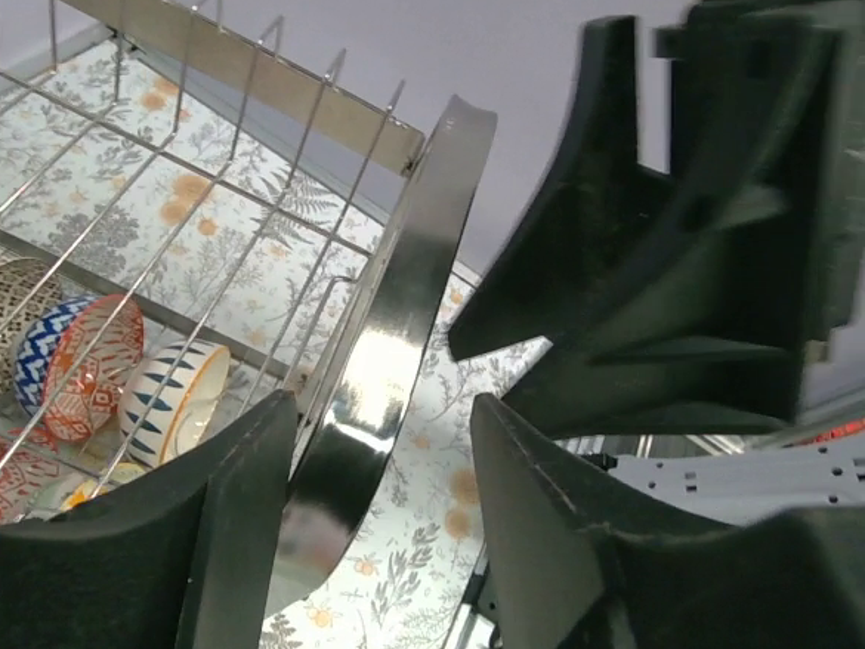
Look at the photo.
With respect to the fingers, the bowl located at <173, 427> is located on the left.
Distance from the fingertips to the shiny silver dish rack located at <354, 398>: 0.9 centimetres.
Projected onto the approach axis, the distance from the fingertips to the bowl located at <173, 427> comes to 12.1 centimetres.
